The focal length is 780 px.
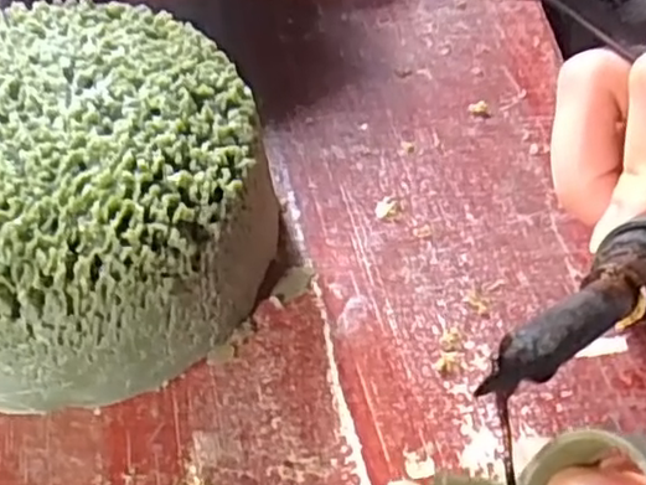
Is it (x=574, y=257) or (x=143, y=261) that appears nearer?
(x=143, y=261)

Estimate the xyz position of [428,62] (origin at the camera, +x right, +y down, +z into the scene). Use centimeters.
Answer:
(3.6, -6.2, 27.3)

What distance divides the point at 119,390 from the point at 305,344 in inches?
1.90

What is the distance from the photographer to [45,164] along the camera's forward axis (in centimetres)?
17.4

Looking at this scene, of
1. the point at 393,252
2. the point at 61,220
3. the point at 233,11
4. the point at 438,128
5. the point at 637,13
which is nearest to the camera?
the point at 61,220

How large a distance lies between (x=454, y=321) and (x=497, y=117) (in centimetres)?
8.2

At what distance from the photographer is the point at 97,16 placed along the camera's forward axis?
0.688 feet

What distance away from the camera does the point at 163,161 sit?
0.581 ft

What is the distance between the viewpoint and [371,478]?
0.180m

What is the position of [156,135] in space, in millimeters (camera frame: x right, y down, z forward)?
(-39, -25, 181)

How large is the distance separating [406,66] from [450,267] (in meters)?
0.086

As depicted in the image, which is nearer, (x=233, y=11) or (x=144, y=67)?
(x=144, y=67)

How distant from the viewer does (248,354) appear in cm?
19.9

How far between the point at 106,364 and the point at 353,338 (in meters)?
0.064

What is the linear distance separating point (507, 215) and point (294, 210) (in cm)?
6.3

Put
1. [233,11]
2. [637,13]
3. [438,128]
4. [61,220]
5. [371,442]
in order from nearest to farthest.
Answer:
[61,220]
[371,442]
[438,128]
[233,11]
[637,13]

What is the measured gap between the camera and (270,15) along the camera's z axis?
0.287 metres

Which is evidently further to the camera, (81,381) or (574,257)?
(574,257)

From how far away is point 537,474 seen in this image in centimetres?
11.6

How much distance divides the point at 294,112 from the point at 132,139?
0.086 metres

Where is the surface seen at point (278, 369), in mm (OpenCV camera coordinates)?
(-11, 32, 197)

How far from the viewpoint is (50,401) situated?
18.2 cm

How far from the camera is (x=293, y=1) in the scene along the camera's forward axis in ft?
0.956
